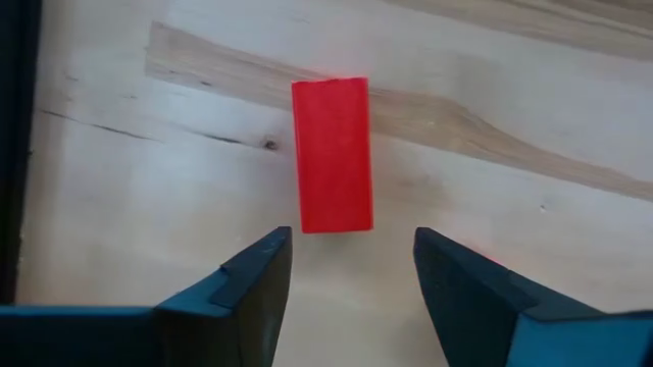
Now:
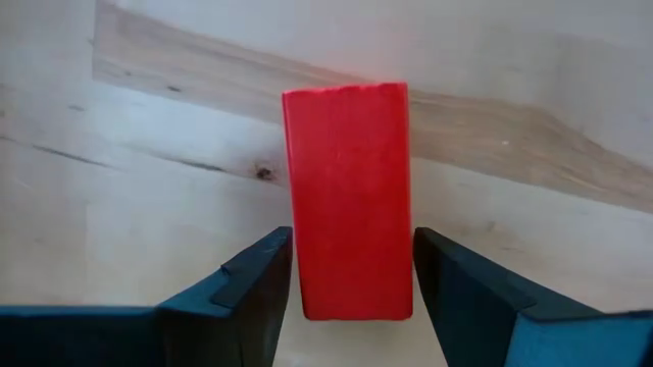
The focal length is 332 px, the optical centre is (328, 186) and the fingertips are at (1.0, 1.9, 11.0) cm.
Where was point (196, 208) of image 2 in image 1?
[218, 171]
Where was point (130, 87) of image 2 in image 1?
[173, 81]
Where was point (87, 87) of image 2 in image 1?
[140, 81]
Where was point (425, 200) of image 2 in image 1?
[380, 162]
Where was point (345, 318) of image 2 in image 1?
[330, 231]
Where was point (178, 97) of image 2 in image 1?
[208, 89]
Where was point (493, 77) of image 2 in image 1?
[420, 79]
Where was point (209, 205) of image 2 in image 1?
[228, 169]
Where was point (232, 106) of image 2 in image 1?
[247, 96]
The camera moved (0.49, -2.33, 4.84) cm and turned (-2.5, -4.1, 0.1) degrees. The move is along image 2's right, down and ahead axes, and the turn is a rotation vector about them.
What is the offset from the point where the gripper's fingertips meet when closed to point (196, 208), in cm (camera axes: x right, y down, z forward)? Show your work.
In image 1: (218, 171)
Lens distortion: small
With the camera's turn undone = (218, 171) rotated by (2.5, 4.1, -0.1) degrees = (243, 157)
Parallax in y = 157 - 208 = -51 px
Pixels from centre = 157 - 186 = -29 px
Depth = (focal length × move down - pixels from centre × move ahead) / parallax = (332 × (-2.33) - (-29) × 4.84) / (-51) = (-773.56 - (-140.36)) / (-51) = -633.2 / (-51) = 12.4 cm
Right of the camera = (x - centre x) × depth / focal length = (196 - 328) × 12.4 / 332 = -4.9 cm
Down from the camera = (y - centre y) × depth / focal length = (208 - 186) × 12.4 / 332 = 0.8 cm
Offset = (right, down, depth) - fingertips = (-4.9, 0.8, 12.4) - (1.0, 1.9, 11.0) = (-5.9, -1.1, 1.4) cm
Would closing now pinch that exact spot? no
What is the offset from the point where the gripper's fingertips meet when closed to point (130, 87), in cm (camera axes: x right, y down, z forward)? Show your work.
In image 1: (173, 81)
Lens distortion: small
With the camera's turn undone = (173, 81) rotated by (2.5, 4.1, -0.1) degrees = (199, 69)
Parallax in x = 199 - 130 = 69 px
Pixels from centre = 199 - 328 = -129 px
Depth = (focal length × move right - pixels from centre × move ahead) / parallax = (332 × 0.49 - (-129) × 4.84) / 69 = (162.68 - (-624.36)) / 69 = 787.04 / 69 = 11.4 cm
Right of the camera = (x - centre x) × depth / focal length = (130 - 328) × 11.4 / 332 = -6.8 cm
Down from the camera = (y - centre y) × depth / focal length = (87 - 186) × 11.4 / 332 = -3.4 cm
Offset = (right, down, depth) - fingertips = (-6.8, -3.4, 11.4) - (1.0, 1.9, 11.0) = (-7.8, -5.3, 0.4) cm
Would closing now pinch that exact spot? no
